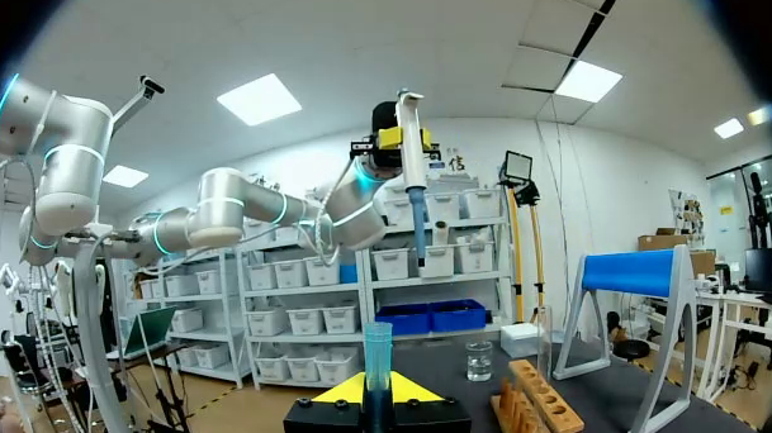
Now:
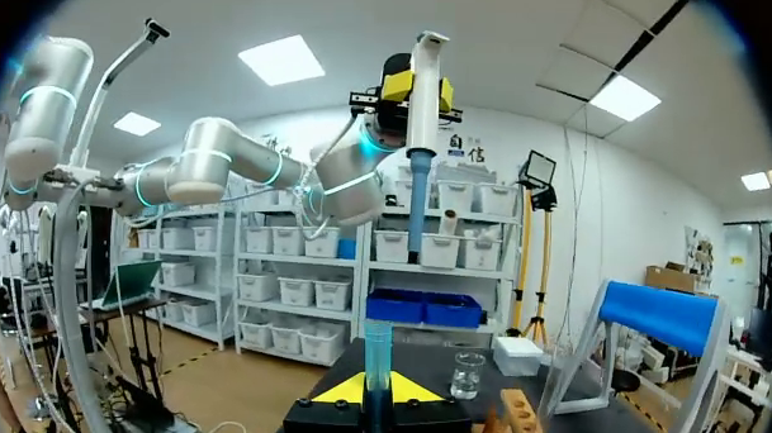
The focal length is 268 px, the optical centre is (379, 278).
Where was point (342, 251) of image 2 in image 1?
[344, 276]
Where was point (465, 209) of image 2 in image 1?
[454, 218]
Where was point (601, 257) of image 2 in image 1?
[591, 239]
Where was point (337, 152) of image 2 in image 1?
[341, 189]
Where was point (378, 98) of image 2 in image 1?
[373, 145]
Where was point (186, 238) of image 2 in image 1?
[190, 284]
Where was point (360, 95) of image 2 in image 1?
[359, 144]
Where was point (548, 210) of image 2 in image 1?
[532, 204]
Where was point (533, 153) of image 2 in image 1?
[509, 153]
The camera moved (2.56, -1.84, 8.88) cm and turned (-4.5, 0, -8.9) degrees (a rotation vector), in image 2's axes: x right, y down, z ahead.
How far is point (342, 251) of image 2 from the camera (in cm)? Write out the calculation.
In image 1: (344, 276)
Lens distortion: small
With the camera's turn undone = (344, 276) rotated by (4.5, 0, 8.9) degrees = (346, 250)
Parallax in x = 346 - 342 = 4 px, too small to triangulate
Depth ≈ 207.6 cm
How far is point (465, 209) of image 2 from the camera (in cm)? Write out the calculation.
In image 1: (454, 218)
Lens distortion: small
With the camera's turn undone = (454, 218) rotated by (4.5, 0, 8.9) degrees = (466, 208)
Parallax in x = 466 - 465 = 1 px, too small to triangulate
Depth ≈ 188.2 cm
